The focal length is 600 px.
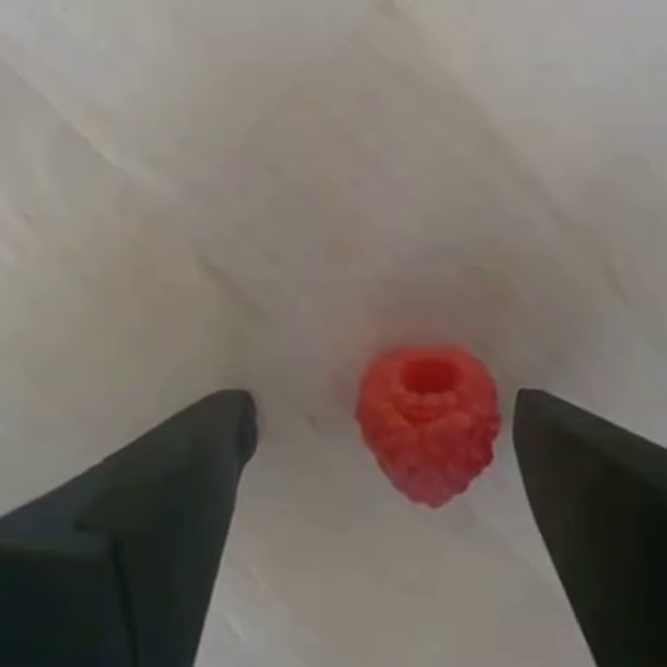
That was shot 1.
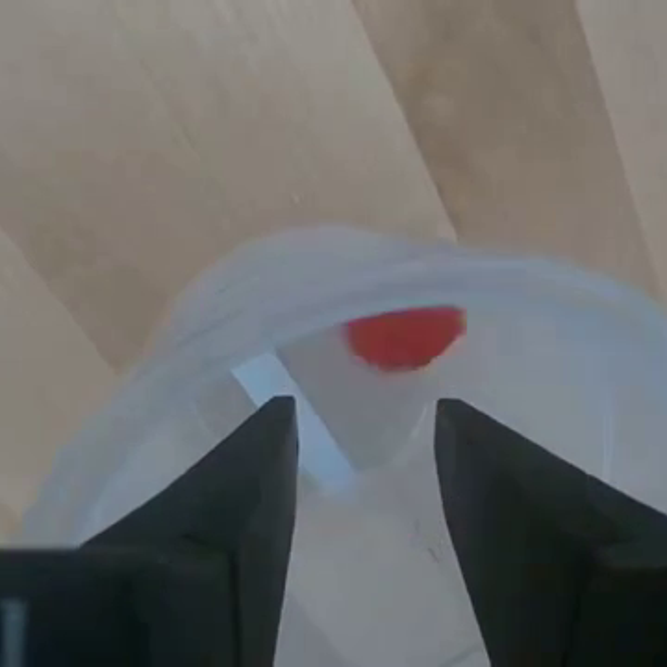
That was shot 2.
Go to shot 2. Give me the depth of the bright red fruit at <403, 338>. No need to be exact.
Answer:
0.16 meters.
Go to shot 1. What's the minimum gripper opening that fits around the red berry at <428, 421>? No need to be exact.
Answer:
0.02 meters.
